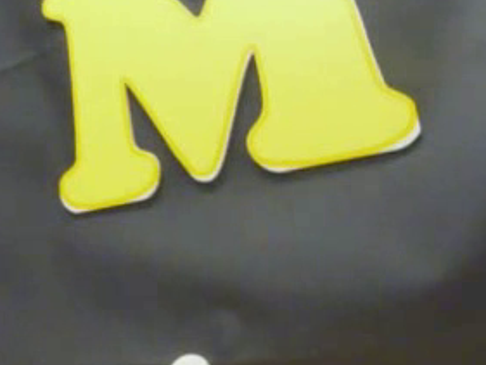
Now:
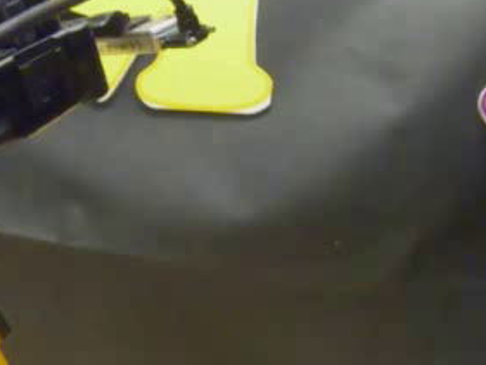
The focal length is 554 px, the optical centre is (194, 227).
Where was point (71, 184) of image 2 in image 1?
[211, 288]
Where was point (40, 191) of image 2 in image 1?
[175, 306]
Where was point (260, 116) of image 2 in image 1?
[415, 147]
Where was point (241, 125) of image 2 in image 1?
[395, 163]
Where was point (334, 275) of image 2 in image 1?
out of view
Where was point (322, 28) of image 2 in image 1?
[443, 23]
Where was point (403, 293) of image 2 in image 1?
out of view
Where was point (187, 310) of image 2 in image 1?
out of view
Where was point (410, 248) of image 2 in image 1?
out of view
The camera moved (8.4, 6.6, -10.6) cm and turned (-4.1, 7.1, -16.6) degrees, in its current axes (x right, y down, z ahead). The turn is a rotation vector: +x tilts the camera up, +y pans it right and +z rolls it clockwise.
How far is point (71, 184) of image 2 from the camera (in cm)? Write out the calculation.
In image 1: (211, 288)
Lens distortion: too large to triangulate
Depth by eye ≈ 59.2 cm
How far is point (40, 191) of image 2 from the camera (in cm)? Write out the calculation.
In image 1: (175, 306)
Lens distortion: too large to triangulate
Depth by eye ≈ 60.2 cm
